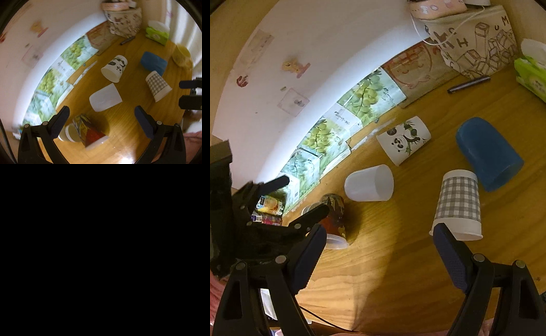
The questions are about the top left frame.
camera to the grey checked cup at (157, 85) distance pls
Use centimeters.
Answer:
Roughly 18.3cm from the viewpoint.
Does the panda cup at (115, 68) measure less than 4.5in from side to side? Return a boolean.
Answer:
True
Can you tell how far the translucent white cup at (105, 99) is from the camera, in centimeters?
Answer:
Looks like 22.2cm.
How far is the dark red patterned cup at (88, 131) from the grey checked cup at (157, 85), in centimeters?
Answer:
Somewhere around 23.5cm.
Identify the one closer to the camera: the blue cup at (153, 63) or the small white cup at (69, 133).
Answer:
The small white cup is the nearer one.
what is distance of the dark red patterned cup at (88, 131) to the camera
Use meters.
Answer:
0.182m.
